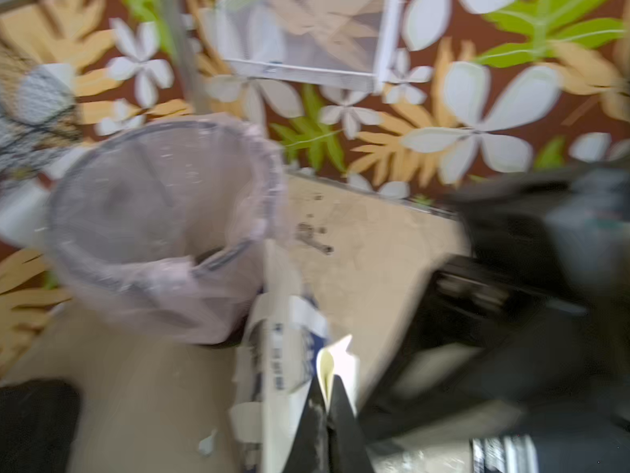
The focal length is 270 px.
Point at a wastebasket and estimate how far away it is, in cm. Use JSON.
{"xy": [167, 205], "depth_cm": 42.3}
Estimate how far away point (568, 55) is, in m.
0.42
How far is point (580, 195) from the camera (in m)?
0.08
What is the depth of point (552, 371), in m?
0.08
